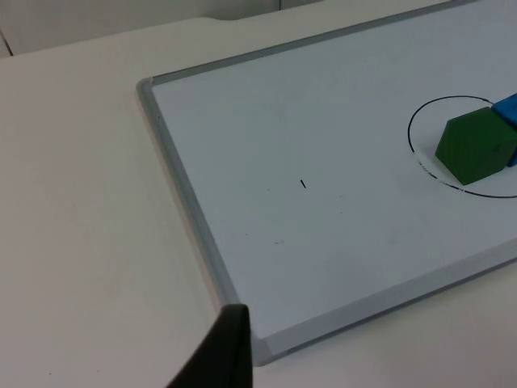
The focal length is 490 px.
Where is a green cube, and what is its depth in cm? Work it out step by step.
Location: (475, 145)
Endpoints: (451, 120), (501, 169)
Apparent span = √((501 - 451)² + (169 - 120)²) = 70 px
Real span ≈ 7.4 cm
Depth = focal length × real span / apparent span = 490 × 7.4 / 70 = 51.8 cm
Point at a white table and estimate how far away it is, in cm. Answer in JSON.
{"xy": [81, 202], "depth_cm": 49.7}
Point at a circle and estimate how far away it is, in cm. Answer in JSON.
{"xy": [420, 162], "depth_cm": 52.2}
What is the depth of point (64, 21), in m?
0.655
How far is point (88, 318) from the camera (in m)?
0.416
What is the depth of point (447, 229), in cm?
46.6
